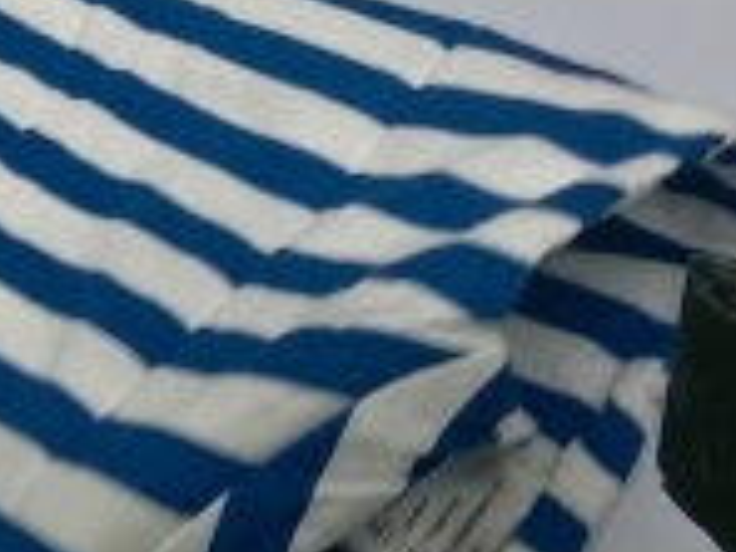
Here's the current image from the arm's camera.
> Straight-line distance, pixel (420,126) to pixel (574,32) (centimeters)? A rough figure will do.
7 cm.
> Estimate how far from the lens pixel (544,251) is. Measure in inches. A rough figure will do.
5 in.
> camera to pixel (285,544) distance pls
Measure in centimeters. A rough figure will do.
13 cm.
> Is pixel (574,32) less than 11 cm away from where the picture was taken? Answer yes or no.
No.
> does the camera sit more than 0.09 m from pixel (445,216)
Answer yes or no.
Yes.
